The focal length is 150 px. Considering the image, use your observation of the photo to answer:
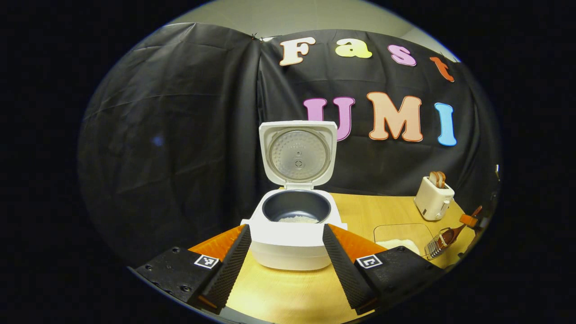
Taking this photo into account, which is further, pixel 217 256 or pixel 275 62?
pixel 275 62

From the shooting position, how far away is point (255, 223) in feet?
0.864

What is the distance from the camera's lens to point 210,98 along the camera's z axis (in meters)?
0.572

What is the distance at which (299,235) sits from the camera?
232mm

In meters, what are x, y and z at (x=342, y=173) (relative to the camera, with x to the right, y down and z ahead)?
(0.308, 0.051, 0.781)

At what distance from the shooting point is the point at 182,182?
1.745ft

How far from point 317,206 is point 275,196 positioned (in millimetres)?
141

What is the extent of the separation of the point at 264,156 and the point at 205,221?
57.7 centimetres

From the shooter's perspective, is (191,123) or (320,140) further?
(191,123)

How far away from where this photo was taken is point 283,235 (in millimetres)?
234

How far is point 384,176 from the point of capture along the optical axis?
67.3 centimetres

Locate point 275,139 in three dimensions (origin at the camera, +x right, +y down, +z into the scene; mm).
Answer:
(-39, -87, 419)

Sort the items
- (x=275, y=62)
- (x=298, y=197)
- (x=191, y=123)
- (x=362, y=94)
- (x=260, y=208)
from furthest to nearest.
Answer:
1. (x=275, y=62)
2. (x=362, y=94)
3. (x=191, y=123)
4. (x=298, y=197)
5. (x=260, y=208)

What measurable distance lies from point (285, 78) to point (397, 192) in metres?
1.035

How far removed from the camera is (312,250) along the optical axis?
0.210 m

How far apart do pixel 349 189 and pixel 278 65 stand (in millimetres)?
995

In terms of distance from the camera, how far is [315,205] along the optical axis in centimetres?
45.0

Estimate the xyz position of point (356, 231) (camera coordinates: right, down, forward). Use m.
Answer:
(0.245, 0.272, 0.423)

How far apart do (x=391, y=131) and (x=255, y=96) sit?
80.7cm

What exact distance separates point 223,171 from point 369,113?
0.845m

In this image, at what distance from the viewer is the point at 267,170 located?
0.472 meters

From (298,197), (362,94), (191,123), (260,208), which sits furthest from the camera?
(362,94)

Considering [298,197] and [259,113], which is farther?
[259,113]
